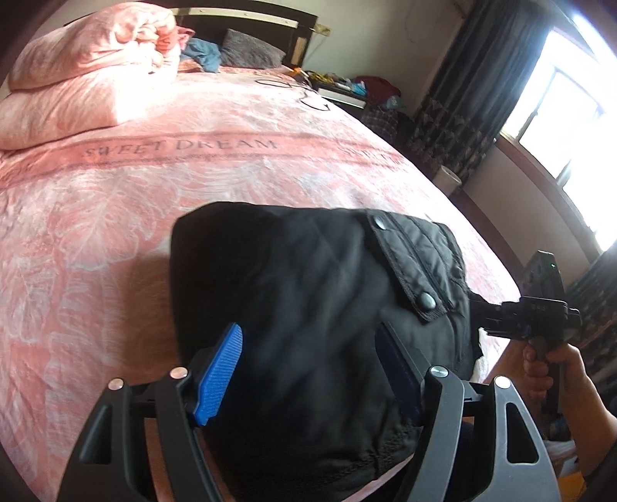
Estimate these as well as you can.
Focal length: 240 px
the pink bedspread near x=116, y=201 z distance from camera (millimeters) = 235
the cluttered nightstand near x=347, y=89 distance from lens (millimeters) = 1454
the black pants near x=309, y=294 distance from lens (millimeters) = 157
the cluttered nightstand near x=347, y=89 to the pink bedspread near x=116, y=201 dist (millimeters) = 1837
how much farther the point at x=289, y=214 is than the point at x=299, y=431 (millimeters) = 87
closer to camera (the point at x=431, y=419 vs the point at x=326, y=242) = point at x=431, y=419
